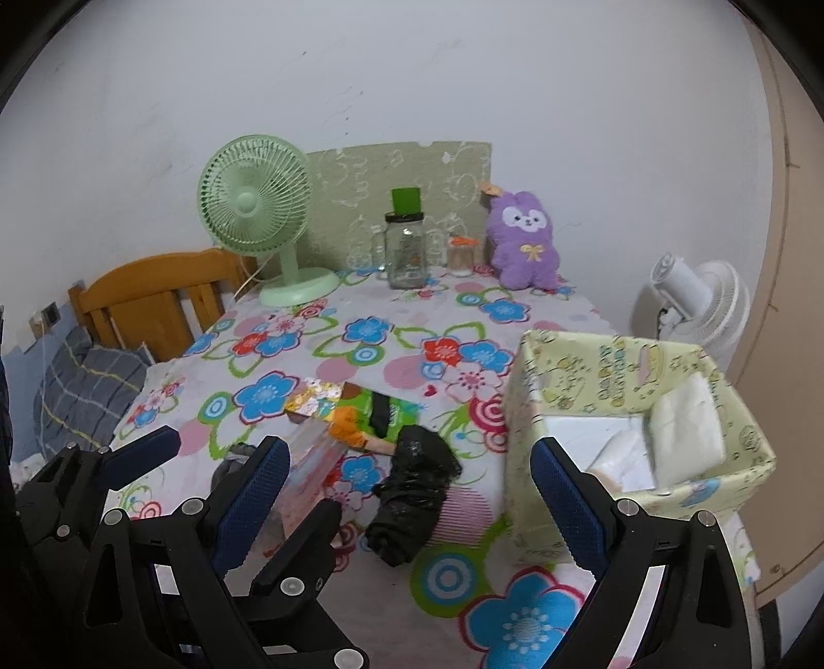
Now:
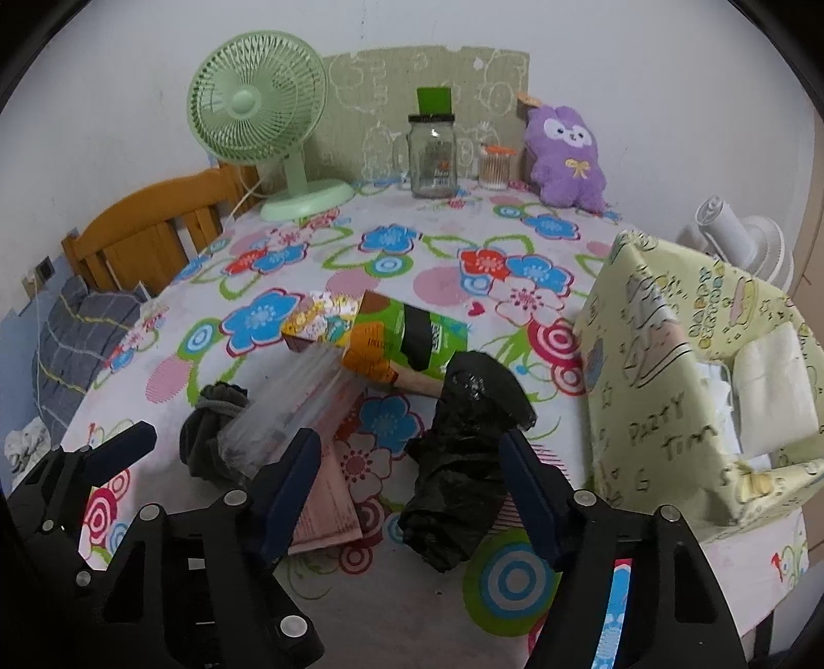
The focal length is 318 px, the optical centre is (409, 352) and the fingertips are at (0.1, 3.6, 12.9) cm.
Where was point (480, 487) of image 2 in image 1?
[418, 512]
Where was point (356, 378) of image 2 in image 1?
[339, 443]
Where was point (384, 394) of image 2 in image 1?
[359, 454]
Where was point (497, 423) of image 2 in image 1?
[432, 471]
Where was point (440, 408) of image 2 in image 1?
[393, 463]
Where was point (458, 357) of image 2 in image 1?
[404, 429]
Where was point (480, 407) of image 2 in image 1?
[416, 460]
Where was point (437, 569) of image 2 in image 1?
[389, 564]
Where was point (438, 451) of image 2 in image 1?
[391, 489]
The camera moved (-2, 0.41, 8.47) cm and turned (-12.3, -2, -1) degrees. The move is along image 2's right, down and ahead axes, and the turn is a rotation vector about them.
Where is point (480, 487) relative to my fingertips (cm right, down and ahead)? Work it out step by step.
Same point in image 1: (418, 512)
Lens distortion: too large to triangulate
Estimated depth ≈ 12.8 cm
Right of the camera ≈ 3.1 cm
Down from the camera ≈ 5.9 cm
From the fingertips = (right, down, depth) - fingertips = (3.1, 5.9, 12.8) - (0.1, 3.6, 12.9) = (3.0, 2.3, -0.1) cm
If I closed now, would that point be between the fingertips? no
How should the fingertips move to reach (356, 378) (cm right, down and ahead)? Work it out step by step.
Same point in image 1: (339, 443)
Lens distortion: small
With the camera's turn undone = (339, 443) rotated by (12.3, 2, 1) degrees = (352, 371)
Parallax in y = 371 - 378 = -7 px, too small to triangulate
Estimated depth ≈ 18.9 cm
Right of the camera = (x - centre x) · depth / focal length = (356 - 409) · 18.9 / 318 = -3.1 cm
Down from the camera = (y - centre y) · depth / focal length = (378 - 352) · 18.9 / 318 = 1.5 cm
From the fingertips = (right, down, depth) - fingertips = (-3.1, 1.5, 18.9) - (0.1, 3.6, 12.9) = (-3.2, -2.1, 6.0) cm
If I closed now, would that point be between the fingertips? no
